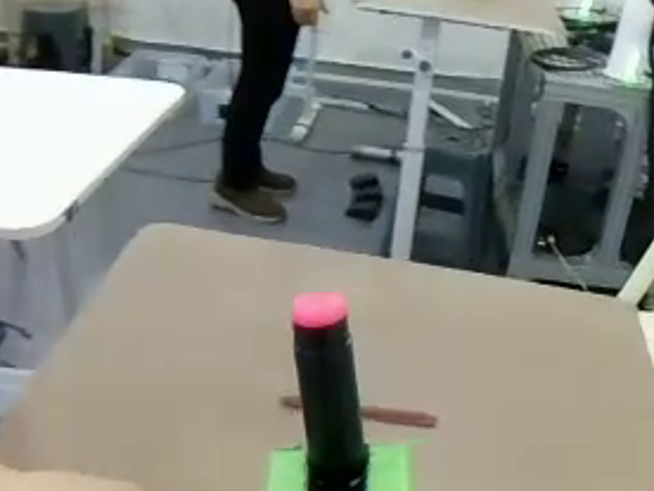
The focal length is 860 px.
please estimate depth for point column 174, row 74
4.19 m.

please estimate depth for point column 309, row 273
0.97 m.

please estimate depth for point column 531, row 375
0.84 m.

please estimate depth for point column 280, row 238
2.96 m.

